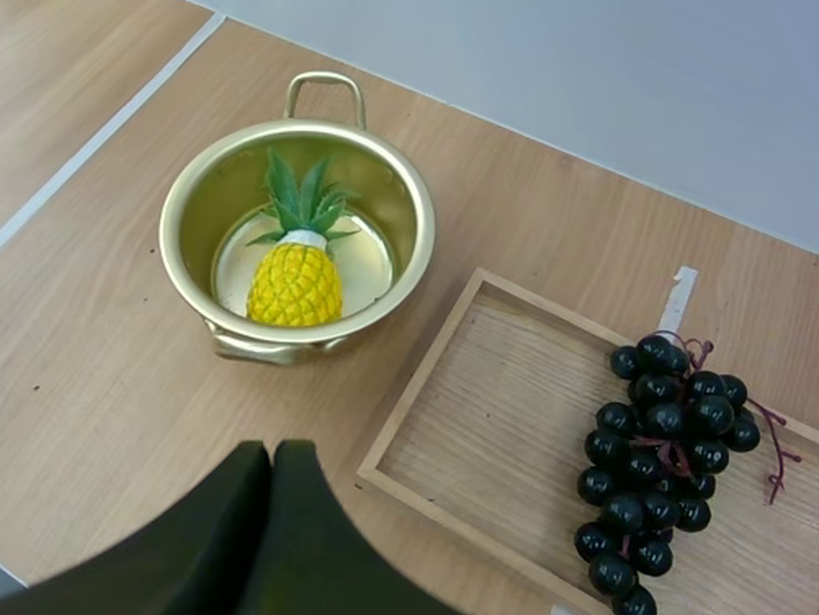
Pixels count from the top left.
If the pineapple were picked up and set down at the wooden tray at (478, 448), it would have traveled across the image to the right.
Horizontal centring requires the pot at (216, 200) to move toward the right.
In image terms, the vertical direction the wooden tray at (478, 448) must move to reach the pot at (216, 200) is up.
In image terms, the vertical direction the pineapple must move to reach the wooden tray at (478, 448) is down.
